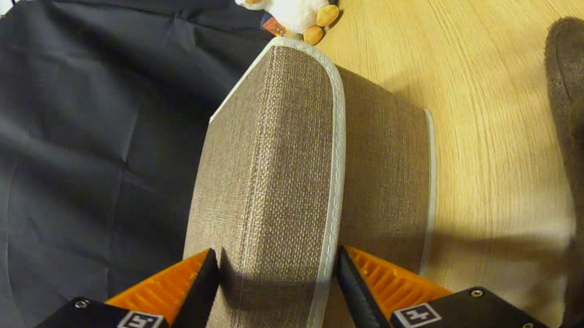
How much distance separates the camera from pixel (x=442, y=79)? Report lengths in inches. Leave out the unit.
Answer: 9.6
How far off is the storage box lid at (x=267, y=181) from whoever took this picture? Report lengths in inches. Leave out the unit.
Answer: 5.3
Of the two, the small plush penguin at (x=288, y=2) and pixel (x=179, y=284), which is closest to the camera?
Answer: pixel (x=179, y=284)
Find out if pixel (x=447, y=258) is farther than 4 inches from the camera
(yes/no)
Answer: yes
